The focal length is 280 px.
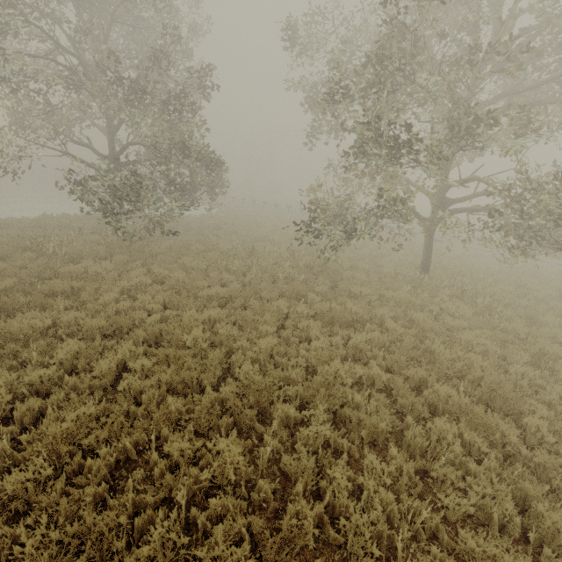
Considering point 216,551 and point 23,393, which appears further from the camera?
point 23,393

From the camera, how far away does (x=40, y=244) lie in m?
11.5

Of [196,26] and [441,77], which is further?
[196,26]

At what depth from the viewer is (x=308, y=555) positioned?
3242mm

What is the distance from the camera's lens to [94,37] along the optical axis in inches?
504

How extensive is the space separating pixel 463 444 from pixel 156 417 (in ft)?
16.5

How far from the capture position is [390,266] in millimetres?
13258

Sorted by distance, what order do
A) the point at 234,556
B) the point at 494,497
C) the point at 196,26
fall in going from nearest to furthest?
the point at 234,556
the point at 494,497
the point at 196,26

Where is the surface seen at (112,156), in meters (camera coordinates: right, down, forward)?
(-8.39, -6.20, 14.02)

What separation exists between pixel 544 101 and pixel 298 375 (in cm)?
1311

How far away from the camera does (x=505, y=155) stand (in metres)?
8.35

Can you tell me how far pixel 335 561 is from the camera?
126 inches

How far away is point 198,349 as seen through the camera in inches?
254

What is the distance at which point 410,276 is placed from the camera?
12.8m

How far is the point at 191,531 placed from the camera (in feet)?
11.0

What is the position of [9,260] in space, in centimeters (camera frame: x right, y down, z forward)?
(-1003, -76, 1037)

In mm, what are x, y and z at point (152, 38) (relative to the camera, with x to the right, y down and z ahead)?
(-5283, -9970, 11539)

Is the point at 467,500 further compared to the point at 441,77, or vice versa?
the point at 441,77

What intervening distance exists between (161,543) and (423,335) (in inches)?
286

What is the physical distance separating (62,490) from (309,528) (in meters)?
3.08

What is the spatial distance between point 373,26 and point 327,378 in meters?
16.7

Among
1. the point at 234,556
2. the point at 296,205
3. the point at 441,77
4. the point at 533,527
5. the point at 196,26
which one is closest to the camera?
the point at 234,556
